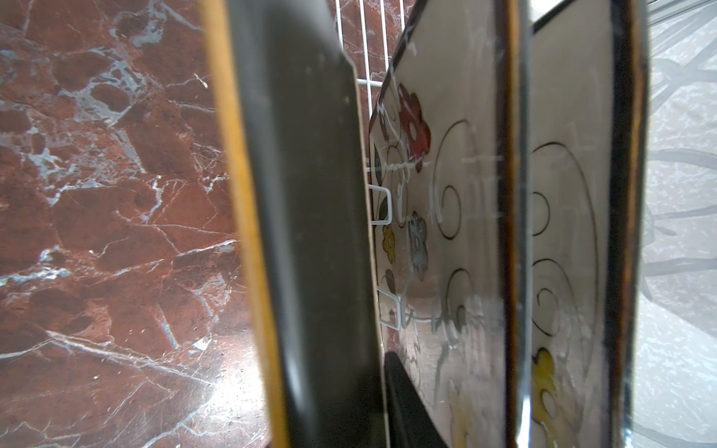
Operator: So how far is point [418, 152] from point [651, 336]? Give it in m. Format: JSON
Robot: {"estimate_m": 0.785}
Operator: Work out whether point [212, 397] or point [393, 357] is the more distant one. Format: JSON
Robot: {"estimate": "point [212, 397]"}
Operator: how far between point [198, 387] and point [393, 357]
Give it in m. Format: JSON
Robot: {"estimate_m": 0.211}
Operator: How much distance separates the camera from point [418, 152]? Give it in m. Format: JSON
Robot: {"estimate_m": 0.125}
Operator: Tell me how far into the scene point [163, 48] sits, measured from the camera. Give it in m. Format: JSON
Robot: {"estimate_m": 0.191}
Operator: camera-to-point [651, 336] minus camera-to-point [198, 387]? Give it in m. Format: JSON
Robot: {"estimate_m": 0.333}
